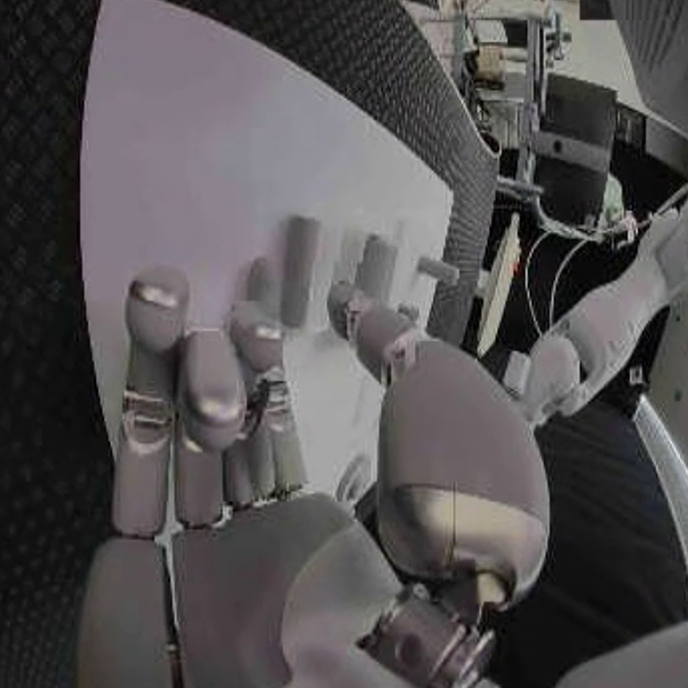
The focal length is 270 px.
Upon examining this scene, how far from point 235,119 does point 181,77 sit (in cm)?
2.9

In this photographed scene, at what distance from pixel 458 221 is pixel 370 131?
0.922 ft

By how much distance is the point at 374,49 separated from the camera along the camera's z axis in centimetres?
14.8

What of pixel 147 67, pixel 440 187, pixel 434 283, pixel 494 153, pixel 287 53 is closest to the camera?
pixel 147 67

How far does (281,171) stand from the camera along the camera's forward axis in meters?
0.125

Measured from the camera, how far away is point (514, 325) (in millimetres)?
2127

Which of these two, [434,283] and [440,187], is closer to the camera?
[440,187]

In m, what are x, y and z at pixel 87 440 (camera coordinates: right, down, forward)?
(-0.115, 0.036, 0.083)

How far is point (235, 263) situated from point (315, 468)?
0.185m

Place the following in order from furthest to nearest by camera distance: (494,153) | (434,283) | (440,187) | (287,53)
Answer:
(494,153), (434,283), (440,187), (287,53)

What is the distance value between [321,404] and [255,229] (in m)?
0.132

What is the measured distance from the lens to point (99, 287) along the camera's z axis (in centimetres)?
7.3

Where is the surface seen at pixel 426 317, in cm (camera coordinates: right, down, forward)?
(11.5, -2.9, 36.8)

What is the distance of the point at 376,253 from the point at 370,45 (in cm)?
12.2

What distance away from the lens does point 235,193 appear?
109 millimetres

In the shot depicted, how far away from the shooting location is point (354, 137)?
159mm

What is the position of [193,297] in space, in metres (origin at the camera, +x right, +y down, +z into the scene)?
(-0.067, -0.017, 0.108)

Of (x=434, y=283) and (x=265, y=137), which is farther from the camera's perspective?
(x=434, y=283)

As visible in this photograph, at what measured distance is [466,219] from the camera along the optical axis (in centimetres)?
43.3

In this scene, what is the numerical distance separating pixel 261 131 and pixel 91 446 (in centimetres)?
14.5

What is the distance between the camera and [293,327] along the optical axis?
0.530 ft

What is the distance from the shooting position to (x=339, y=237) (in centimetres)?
15.9
